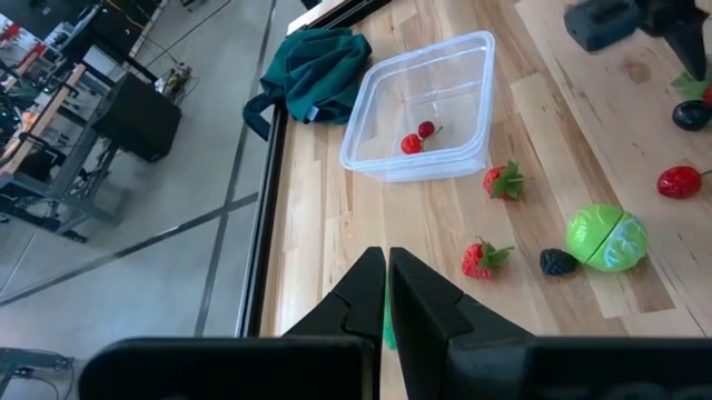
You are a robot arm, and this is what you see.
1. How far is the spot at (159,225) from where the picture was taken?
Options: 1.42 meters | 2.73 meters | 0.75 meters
2.73 meters
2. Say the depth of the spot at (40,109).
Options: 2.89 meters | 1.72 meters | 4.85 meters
2.89 meters
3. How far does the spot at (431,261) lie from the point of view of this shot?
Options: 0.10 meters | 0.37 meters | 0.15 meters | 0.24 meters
0.37 meters
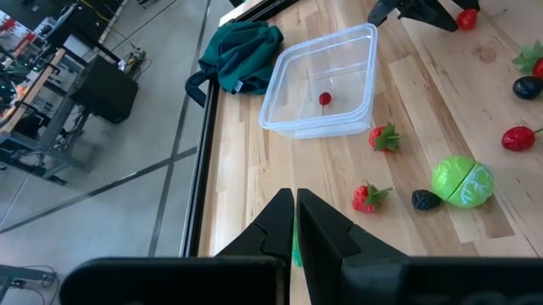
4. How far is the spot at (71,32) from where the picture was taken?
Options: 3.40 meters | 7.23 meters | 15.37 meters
3.40 meters
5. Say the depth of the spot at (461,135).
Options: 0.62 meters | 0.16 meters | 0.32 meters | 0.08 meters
0.32 meters
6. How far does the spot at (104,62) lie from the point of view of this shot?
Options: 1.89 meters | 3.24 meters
3.24 meters
